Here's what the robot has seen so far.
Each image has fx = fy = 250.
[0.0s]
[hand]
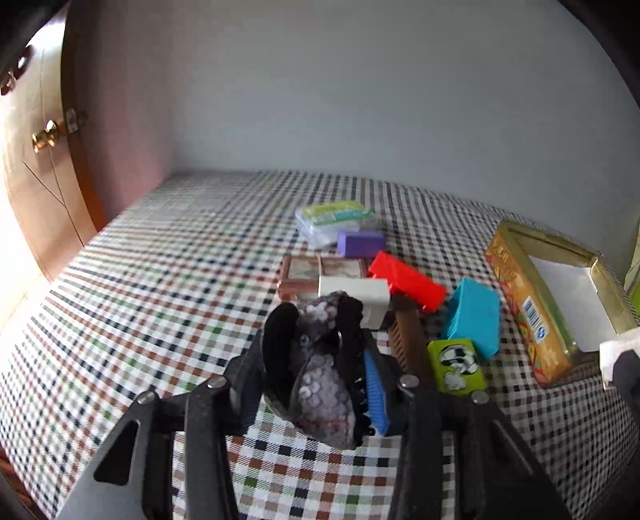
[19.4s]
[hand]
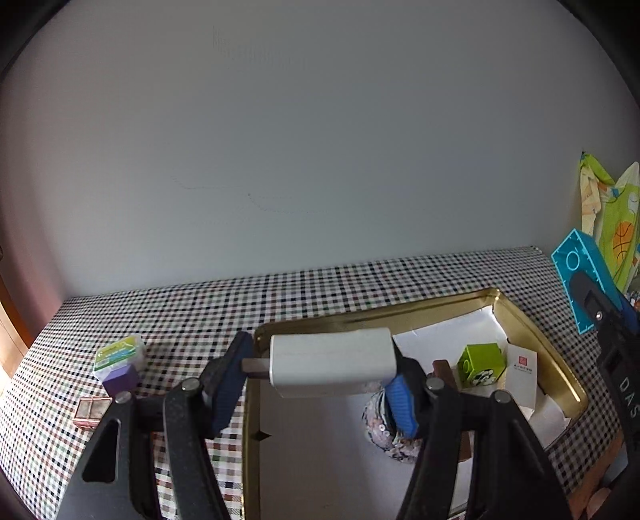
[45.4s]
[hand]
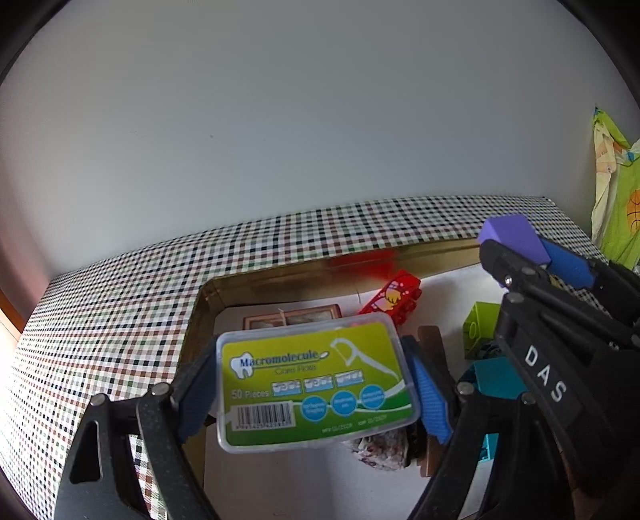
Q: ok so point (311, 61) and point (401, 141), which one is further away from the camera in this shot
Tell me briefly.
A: point (401, 141)
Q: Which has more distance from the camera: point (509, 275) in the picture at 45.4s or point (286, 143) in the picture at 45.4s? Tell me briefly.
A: Probably point (286, 143) in the picture at 45.4s.
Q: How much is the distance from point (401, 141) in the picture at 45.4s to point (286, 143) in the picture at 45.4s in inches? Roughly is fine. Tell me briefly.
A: 8 in
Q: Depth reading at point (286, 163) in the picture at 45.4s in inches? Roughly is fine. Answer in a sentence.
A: It's roughly 16 in from the lens.
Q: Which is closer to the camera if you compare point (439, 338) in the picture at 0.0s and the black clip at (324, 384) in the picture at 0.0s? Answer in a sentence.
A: Pretty sure it's the black clip at (324, 384) in the picture at 0.0s.
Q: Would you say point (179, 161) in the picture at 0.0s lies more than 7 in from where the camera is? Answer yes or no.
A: Yes
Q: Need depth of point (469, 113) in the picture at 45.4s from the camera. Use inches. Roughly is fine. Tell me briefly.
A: About 14 in from the camera.
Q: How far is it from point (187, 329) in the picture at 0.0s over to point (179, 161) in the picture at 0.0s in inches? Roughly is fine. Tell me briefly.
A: Roughly 17 in in a straight line.
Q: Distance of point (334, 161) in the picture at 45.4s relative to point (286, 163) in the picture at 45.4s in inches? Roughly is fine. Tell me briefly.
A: About 3 in, straight-line.
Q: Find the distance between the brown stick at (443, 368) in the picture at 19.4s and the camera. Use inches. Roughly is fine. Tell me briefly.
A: Roughly 7 in.
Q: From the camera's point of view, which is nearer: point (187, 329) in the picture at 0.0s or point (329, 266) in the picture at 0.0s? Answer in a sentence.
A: It looks like point (187, 329) in the picture at 0.0s is nearer.
